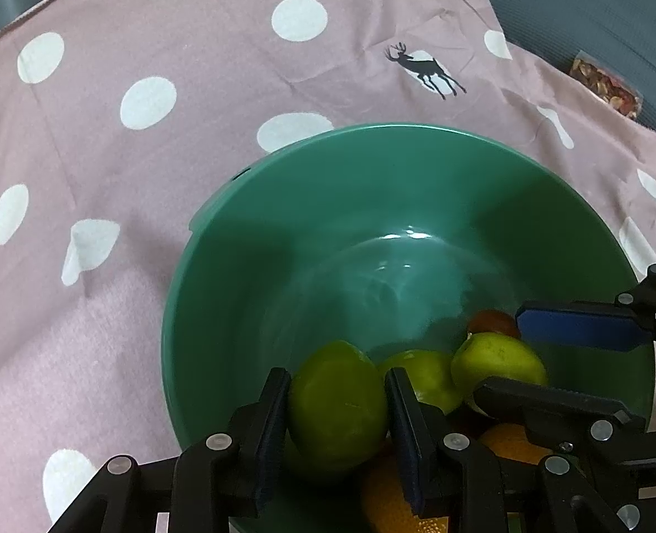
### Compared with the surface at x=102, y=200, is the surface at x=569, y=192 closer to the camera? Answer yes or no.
yes

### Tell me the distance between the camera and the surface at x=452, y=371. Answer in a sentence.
The z-distance from the camera to the surface at x=452, y=371 is 12.9cm.

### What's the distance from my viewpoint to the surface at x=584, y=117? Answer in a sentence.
The distance from the camera to the surface at x=584, y=117 is 36.8cm.

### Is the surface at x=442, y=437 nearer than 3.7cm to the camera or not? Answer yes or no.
no

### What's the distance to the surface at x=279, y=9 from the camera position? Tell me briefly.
Measured from the camera, the surface at x=279, y=9 is 32.7cm away.

